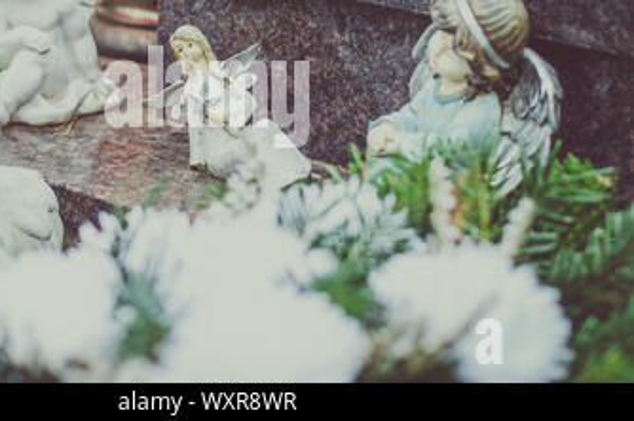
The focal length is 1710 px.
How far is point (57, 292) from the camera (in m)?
0.712
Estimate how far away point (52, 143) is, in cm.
105.6
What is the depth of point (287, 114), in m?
1.037
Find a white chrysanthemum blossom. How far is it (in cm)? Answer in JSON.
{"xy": [264, 340], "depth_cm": 69.7}
